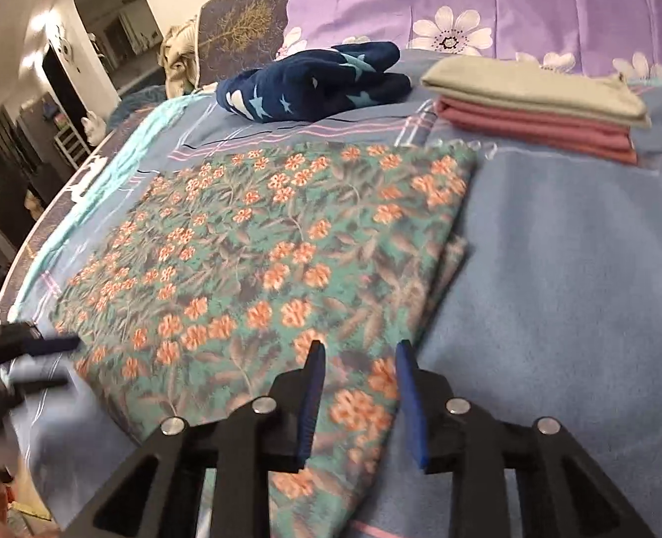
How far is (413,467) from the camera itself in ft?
0.364

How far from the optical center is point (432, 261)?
0.164 metres

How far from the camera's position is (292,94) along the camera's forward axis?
348mm

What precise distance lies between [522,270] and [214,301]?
19.5 cm

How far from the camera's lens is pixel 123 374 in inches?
6.71

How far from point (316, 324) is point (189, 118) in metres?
0.786

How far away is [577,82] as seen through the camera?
0.184m

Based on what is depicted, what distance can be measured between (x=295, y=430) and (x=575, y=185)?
0.237m

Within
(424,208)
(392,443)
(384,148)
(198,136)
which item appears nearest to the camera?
(392,443)

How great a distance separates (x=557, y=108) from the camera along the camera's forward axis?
18.2 cm

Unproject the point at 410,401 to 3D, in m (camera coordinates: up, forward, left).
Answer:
(-0.038, 0.079, -0.022)

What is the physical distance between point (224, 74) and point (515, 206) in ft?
4.362

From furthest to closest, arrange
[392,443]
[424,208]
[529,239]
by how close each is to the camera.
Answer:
[424,208] → [529,239] → [392,443]

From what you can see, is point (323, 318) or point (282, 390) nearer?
point (282, 390)

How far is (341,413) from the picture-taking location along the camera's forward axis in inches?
4.97

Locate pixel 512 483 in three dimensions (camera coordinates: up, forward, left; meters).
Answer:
(-0.091, 0.087, -0.074)

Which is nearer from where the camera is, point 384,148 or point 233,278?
point 233,278

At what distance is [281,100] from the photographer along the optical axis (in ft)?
1.210

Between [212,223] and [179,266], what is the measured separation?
0.179ft

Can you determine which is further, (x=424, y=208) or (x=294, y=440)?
(x=424, y=208)

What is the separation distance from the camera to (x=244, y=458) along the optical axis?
0.059 metres

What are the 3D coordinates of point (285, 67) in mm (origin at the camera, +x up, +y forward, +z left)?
(274, 346, 68)

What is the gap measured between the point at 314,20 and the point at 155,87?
2.736ft
